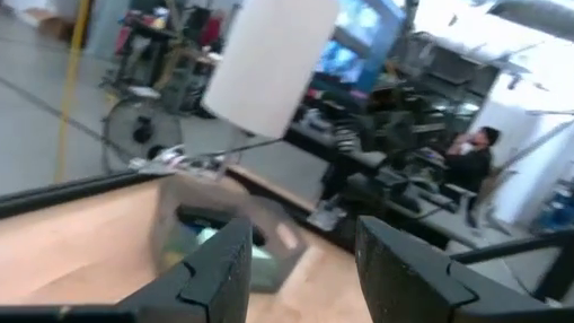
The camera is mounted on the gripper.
Q1. Let me know the depth of pixel x=174, y=87. Use metres. Number only.
A1. 4.34

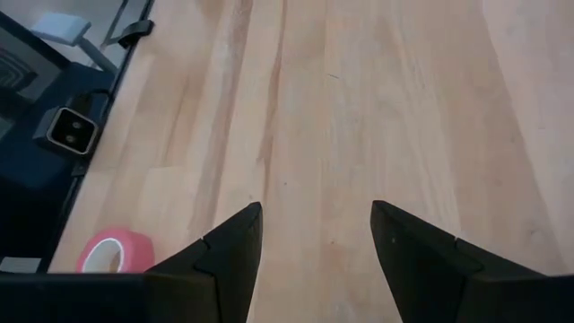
Q2. Let me know the depth of pixel x=559, y=146. Use metres. Number only.
A2. 0.19

